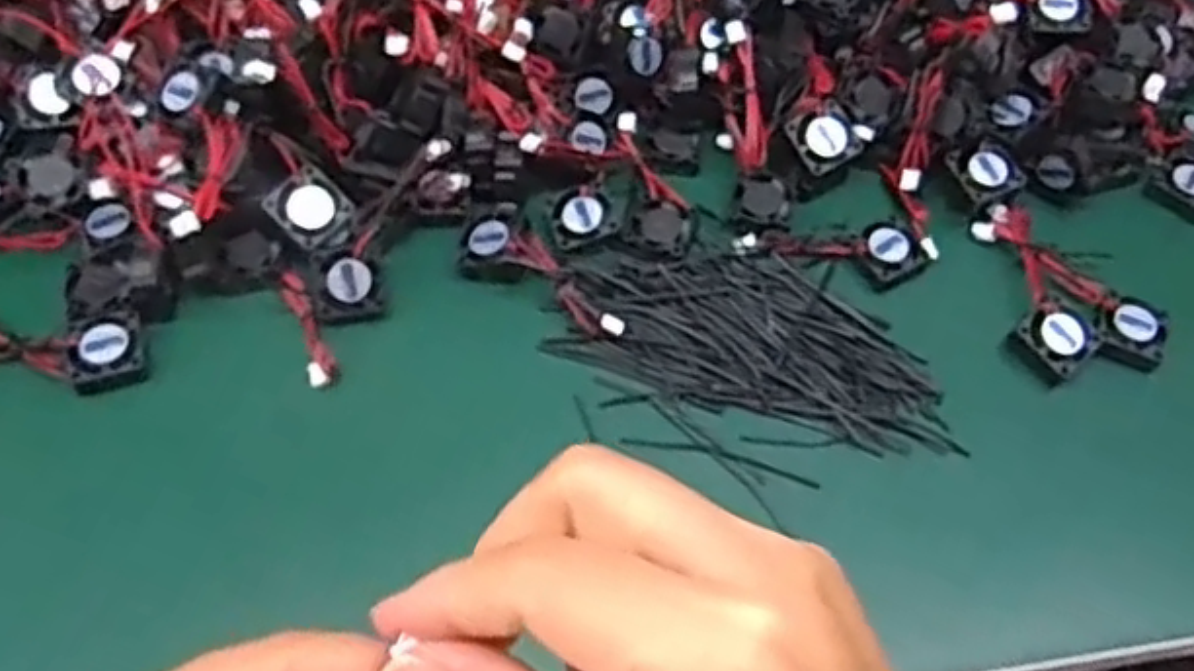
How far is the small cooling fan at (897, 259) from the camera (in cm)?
45.0
